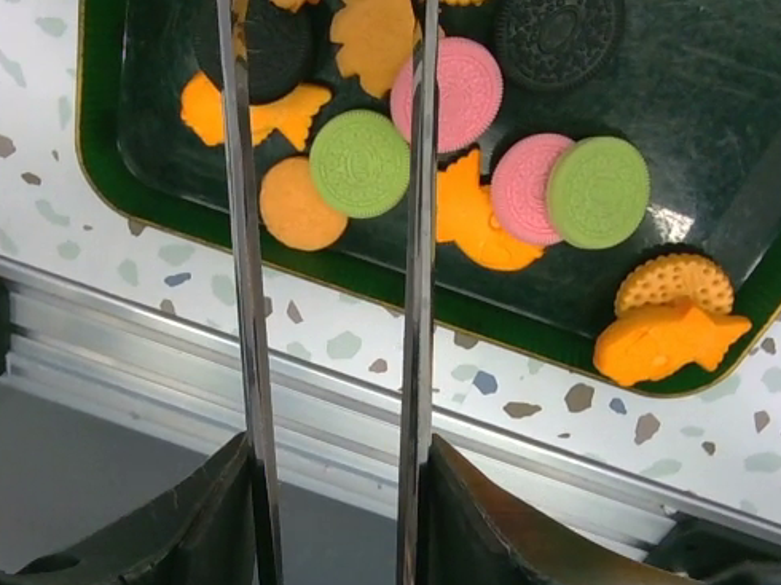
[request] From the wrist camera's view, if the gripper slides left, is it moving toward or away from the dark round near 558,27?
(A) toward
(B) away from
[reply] B
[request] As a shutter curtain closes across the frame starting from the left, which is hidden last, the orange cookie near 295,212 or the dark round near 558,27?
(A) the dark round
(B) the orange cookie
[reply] A
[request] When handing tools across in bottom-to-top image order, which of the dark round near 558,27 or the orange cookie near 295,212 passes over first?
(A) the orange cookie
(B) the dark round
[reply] A
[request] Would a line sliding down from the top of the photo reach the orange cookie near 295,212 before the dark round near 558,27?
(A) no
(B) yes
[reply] A
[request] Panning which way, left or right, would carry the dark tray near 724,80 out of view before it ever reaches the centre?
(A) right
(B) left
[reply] B
